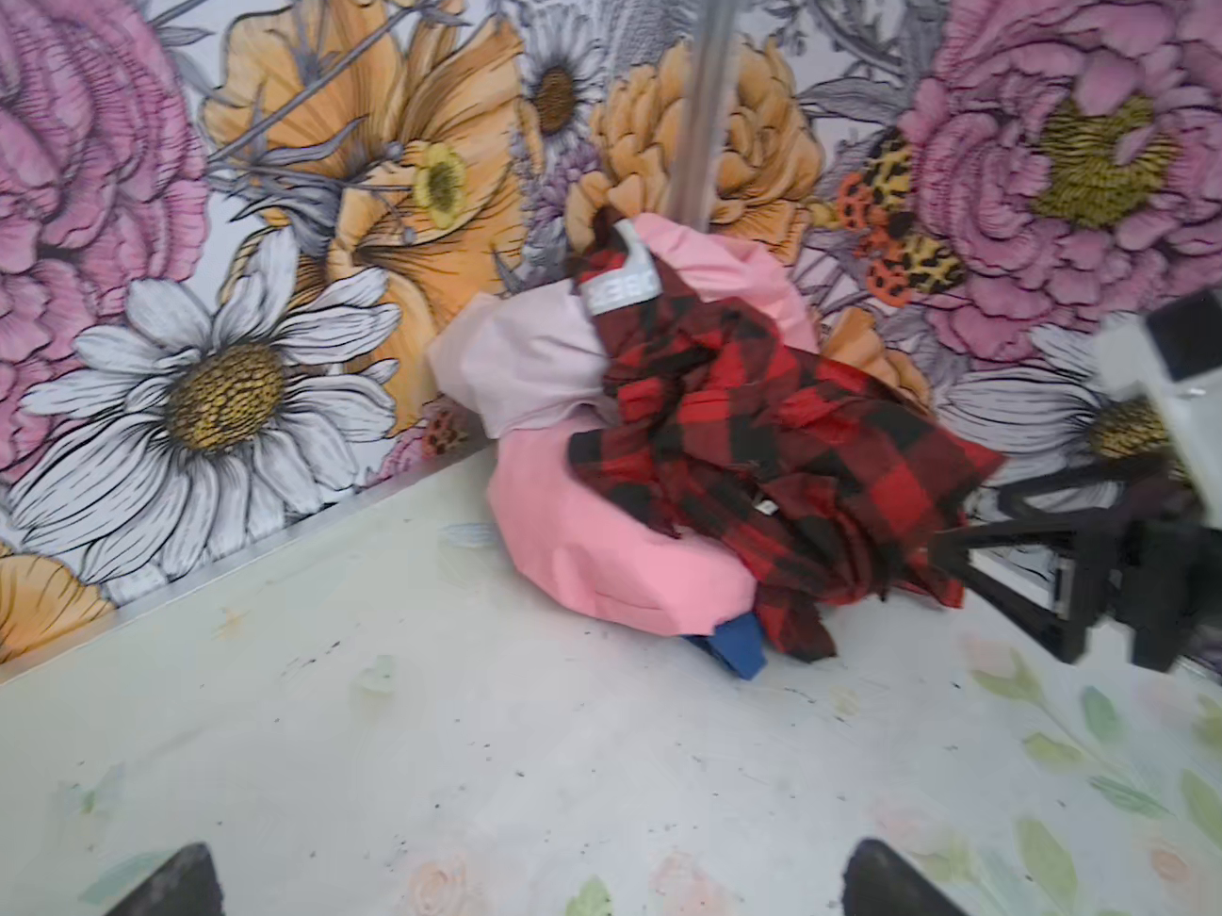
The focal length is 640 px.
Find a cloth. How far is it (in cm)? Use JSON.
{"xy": [655, 582], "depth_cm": 46.0}
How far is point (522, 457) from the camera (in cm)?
53.9
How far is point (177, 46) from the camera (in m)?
0.399
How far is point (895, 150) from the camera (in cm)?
60.9
